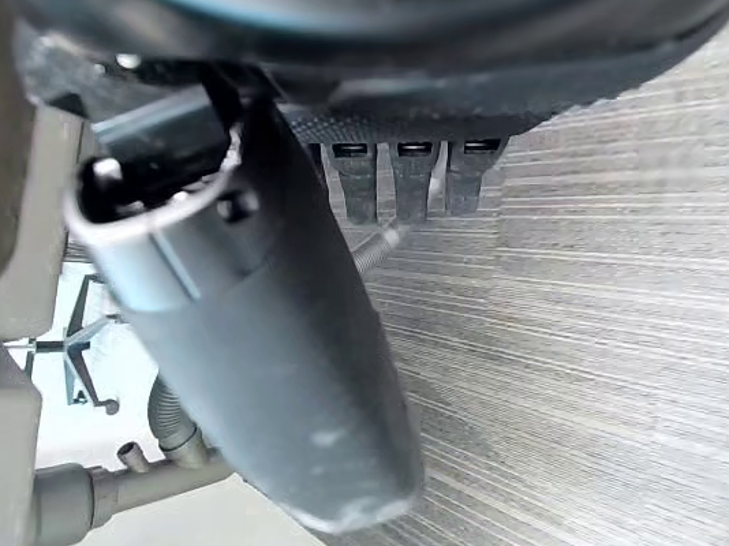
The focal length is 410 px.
Input: Distance from camera to the floor near (621,335): does it exceed 0.37 m? Answer in JSON.
Output: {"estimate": true}
Input: Quick one: how much further out is the spot at (404,339) than the spot at (653,422) in m? Roughly is fine. Answer in JSON.
Output: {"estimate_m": 0.27}
Input: Along the optical axis, what's the offset from the spot at (381,126) to the spot at (605,530) in m? Roughly is fine. Answer in JSON.
Output: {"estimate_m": 0.47}
Input: Where along the depth axis is the spot at (370,180), counting from the camera in m? Roughly is fine. Answer in JSON.
Output: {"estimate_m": 0.14}
Input: depth of the spot at (557,197)
[m] Roughly is fine. Answer in JSON.
Output: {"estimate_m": 0.61}
